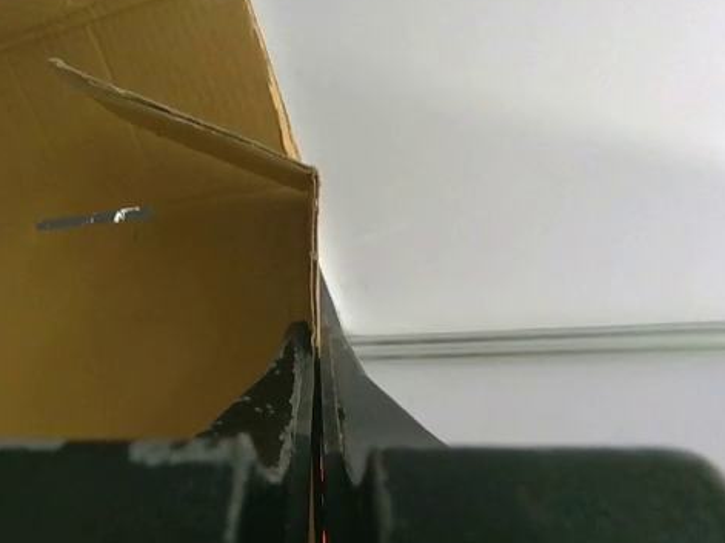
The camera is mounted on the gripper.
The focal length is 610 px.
Prompt: I need the actual distance from the spot at column 217, row 343 to the spot at column 424, row 411, not the on-screen one.
A: 62.0 centimeters
B: 42.5 centimeters
C: 29.2 centimeters
Response: A: 62.0 centimeters

Prompt: What is the distance between the camera and the spot at column 19, row 305?
A: 192.0 centimeters
B: 23.4 centimeters
C: 95.2 centimeters
D: 47.2 centimeters
Response: B: 23.4 centimeters

Prompt: I'd like the distance from the camera to the spot at column 685, row 134.
A: 86.1 centimeters
B: 122.2 centimeters
C: 60.6 centimeters
D: 42.7 centimeters
Response: C: 60.6 centimeters

Prompt: How much is the distance from the spot at column 593, row 413 to the spot at column 685, row 134?
A: 68.6 centimeters
B: 32.8 centimeters
Response: B: 32.8 centimeters

Prompt: Can you tell how far the spot at column 545, row 68 is from the camera?
A: 93.6 centimeters
B: 58.3 centimeters
C: 150.3 centimeters
Response: B: 58.3 centimeters

Prompt: The spot at column 217, row 343: more than 8 centimeters from the lens or not?
A: No
B: Yes
Response: B: Yes

Prompt: Depth reading at the spot at column 722, row 525?
A: 6.5 centimeters
B: 25.5 centimeters
C: 3.3 centimeters
D: 12.8 centimeters
Response: C: 3.3 centimeters

